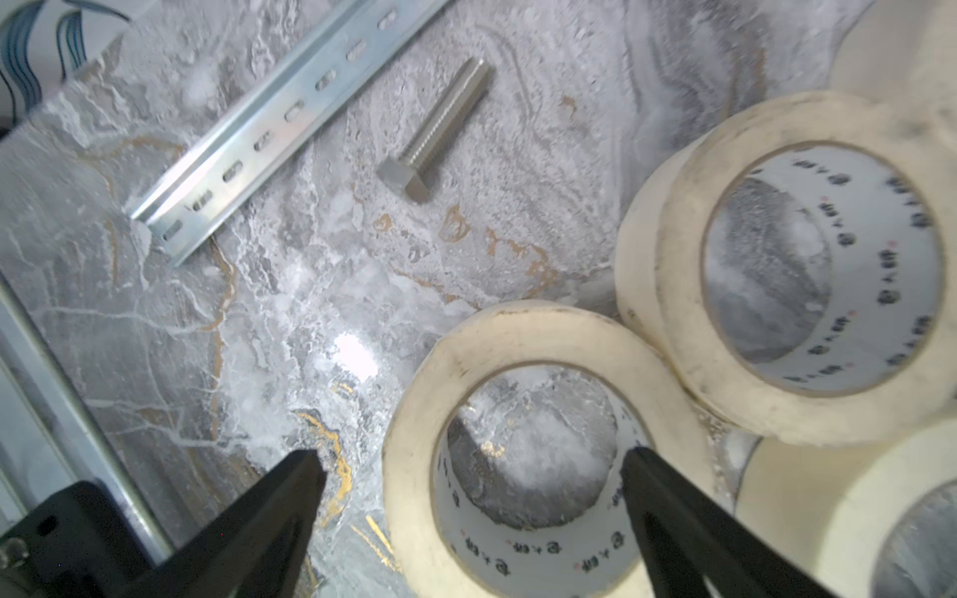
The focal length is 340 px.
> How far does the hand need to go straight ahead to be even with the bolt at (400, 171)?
3.0 in
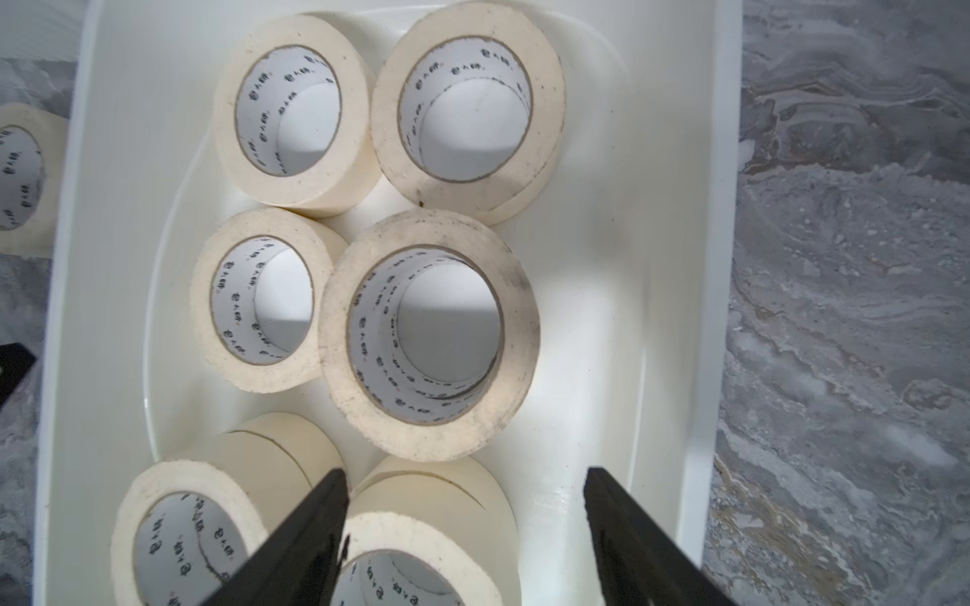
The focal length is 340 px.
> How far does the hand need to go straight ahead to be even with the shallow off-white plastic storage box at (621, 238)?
5.7 in
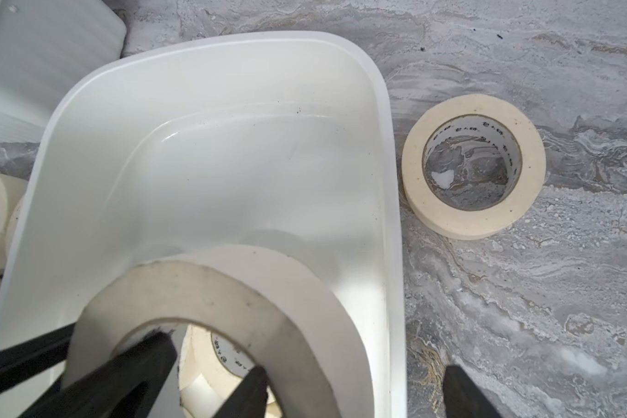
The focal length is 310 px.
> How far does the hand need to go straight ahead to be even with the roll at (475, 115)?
8.7 in
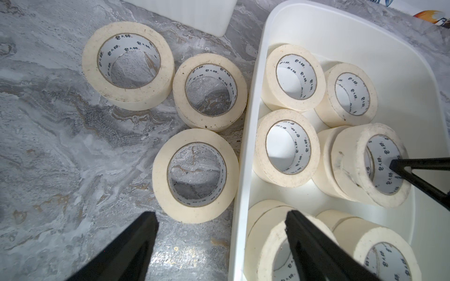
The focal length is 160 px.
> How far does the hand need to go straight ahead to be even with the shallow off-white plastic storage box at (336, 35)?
10.2 in
